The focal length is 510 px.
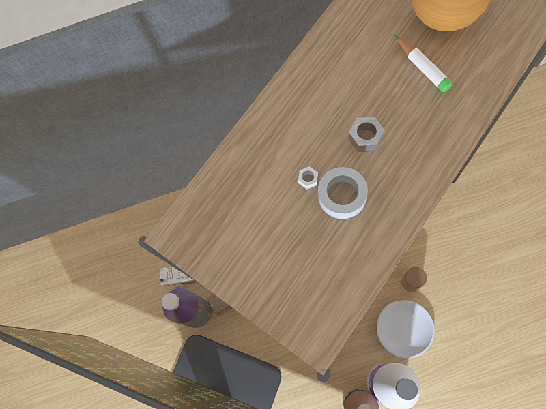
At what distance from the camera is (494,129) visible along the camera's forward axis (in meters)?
1.17

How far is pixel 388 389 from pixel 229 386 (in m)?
0.37

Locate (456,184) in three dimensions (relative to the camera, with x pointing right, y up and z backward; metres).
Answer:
(0.411, 0.045, -1.143)

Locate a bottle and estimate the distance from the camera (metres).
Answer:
[186,308], 0.961 metres

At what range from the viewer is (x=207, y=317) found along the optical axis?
3.573 ft

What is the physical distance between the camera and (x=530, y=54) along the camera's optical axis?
556mm

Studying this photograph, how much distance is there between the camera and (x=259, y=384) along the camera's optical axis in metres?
1.05

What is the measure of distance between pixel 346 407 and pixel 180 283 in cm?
43.3

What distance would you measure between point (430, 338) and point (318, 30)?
27.47 inches

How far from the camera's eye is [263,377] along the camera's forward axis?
1051 mm

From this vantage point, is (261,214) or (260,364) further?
(260,364)

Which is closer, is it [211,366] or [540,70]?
[211,366]

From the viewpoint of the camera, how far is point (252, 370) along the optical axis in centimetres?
105.8

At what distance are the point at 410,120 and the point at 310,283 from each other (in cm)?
20.6

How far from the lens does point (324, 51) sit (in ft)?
1.92

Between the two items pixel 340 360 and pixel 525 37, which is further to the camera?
pixel 340 360

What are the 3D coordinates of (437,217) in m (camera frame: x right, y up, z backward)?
(0.364, -0.028, -1.125)

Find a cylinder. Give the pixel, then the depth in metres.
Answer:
(413, 279), 1.025 metres

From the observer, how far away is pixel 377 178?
0.53 metres
